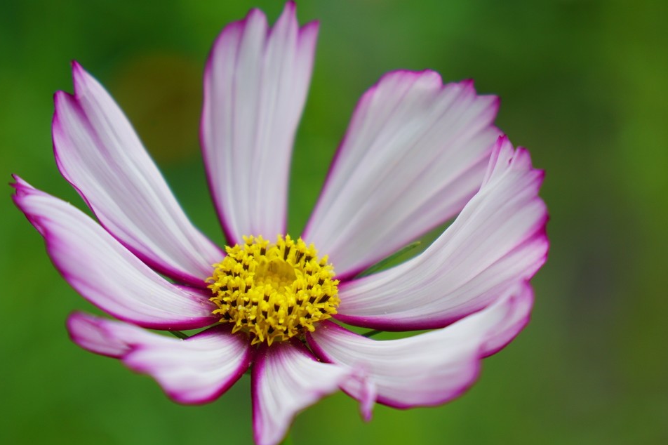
[INFO] camera-to-white petal @ (426, 353) distance (cm): 15.0
[INFO] the point at (278, 297) camera range (cm): 16.6
[INFO] estimated depth of the pink-tipped petal @ (126, 183) (cm): 16.9
[INFO] distance the white petal @ (426, 353) to the pink-tipped petal @ (126, 183) (cm): 4.7
[INFO] the disc floret @ (274, 288) depth from viewpoint (cm): 17.0
